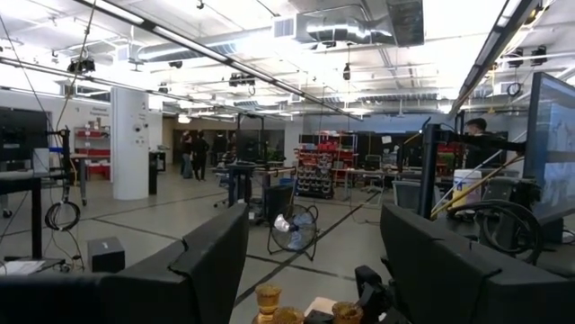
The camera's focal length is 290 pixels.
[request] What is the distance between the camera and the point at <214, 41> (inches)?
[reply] 171.4 in, roughly.
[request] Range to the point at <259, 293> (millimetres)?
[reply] It's roughly 410 mm from the lens.
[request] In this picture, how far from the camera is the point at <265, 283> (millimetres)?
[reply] Looks like 2729 mm.
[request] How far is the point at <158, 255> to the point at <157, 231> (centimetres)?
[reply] About 433.5 cm apart.
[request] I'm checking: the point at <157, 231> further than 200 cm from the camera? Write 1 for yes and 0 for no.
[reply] 1
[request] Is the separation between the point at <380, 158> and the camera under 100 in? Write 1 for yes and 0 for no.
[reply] 0
